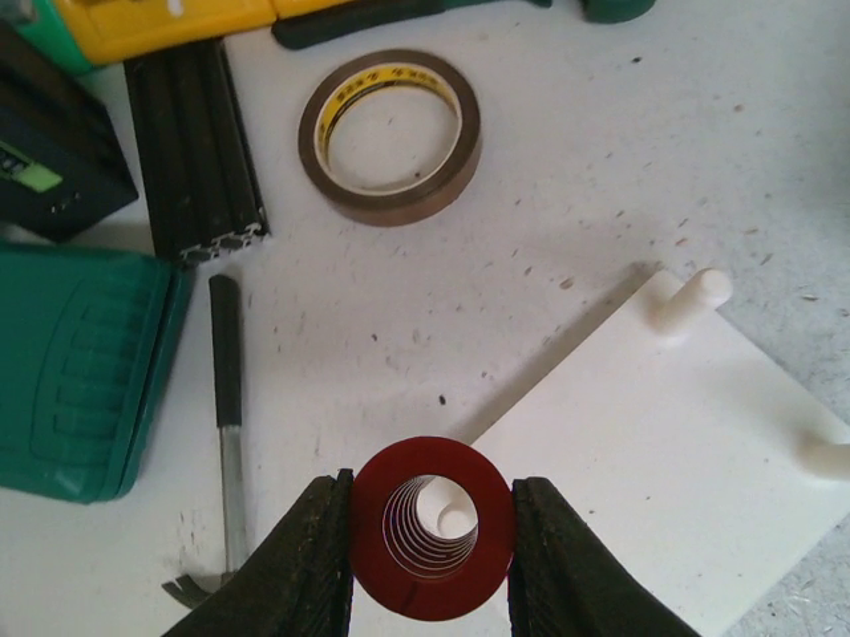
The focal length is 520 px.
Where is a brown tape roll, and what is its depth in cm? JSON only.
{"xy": [389, 136], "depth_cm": 29.3}
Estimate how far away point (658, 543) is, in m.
0.223
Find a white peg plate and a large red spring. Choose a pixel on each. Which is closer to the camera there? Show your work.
White peg plate: at (664, 451), depth ≈ 22.7 cm
Large red spring: at (432, 584), depth ≈ 8.8 cm
Comparison: 8.8 < 22.7
Answer: large red spring
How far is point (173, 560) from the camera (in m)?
0.255
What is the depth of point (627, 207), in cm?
26.2
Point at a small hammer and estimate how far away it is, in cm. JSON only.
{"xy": [229, 438], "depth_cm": 25.3}
